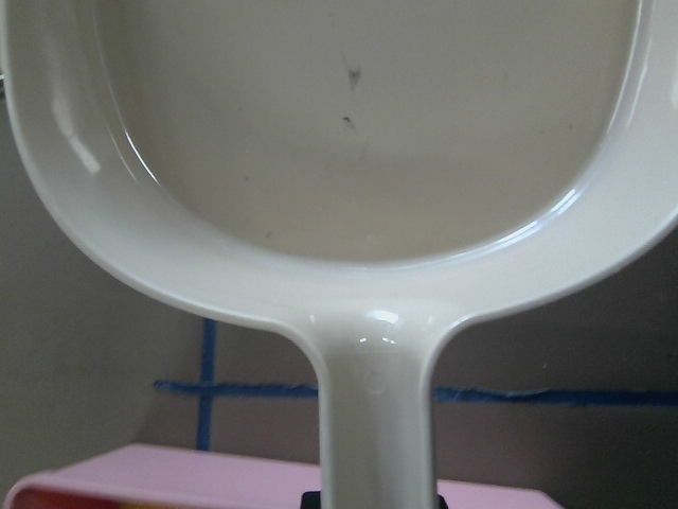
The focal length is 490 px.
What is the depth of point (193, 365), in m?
0.361
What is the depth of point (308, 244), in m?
0.184
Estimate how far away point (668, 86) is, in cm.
16.9
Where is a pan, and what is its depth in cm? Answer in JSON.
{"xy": [361, 116], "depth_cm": 18.4}
